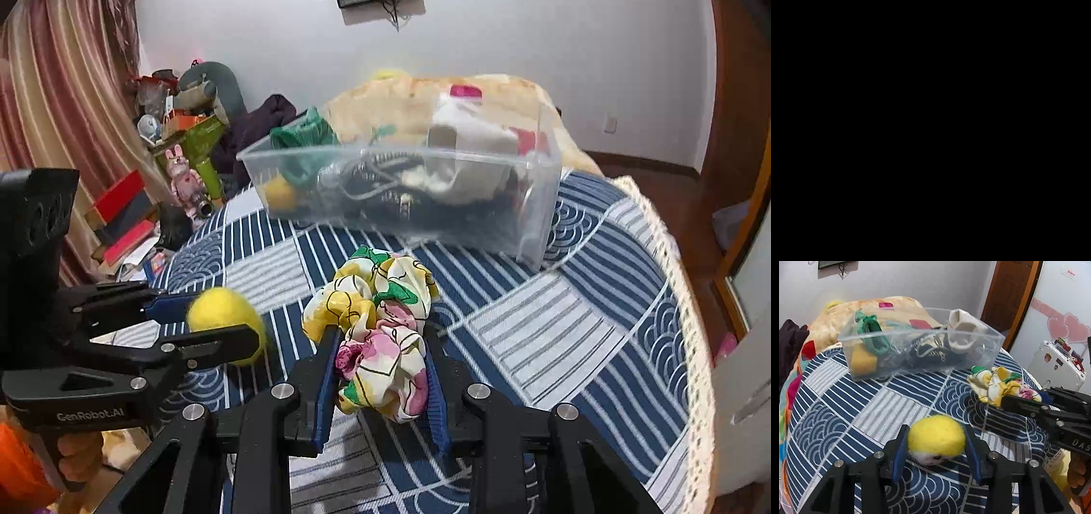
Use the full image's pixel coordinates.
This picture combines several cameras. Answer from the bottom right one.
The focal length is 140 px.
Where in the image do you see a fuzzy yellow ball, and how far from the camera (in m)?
(936, 439), 0.097 m

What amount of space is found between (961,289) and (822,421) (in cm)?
215.1

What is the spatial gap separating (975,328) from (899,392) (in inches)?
6.01

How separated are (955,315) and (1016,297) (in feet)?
6.50

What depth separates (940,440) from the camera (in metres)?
0.10

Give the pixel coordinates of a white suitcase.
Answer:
[1058, 364]

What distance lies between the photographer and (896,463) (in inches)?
2.79

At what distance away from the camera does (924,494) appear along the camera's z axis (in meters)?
0.10

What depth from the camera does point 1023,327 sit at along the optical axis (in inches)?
41.68

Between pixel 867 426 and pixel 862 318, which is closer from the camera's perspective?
pixel 867 426

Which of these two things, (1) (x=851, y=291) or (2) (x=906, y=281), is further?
(2) (x=906, y=281)

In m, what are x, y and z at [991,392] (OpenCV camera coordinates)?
(0.060, 0.005, 0.140)

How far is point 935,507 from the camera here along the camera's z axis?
9.2 cm

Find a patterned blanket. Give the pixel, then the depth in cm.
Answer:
[891,304], 66.0 cm

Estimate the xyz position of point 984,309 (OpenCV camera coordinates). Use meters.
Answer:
(0.810, -1.305, 1.976)

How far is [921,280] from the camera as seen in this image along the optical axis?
4.231 feet

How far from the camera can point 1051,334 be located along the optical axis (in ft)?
2.73

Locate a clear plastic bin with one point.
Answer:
[914, 352]

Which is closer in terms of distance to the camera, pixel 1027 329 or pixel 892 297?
pixel 892 297

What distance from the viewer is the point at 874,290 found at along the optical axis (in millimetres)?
1105

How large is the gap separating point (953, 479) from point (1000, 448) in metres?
0.07
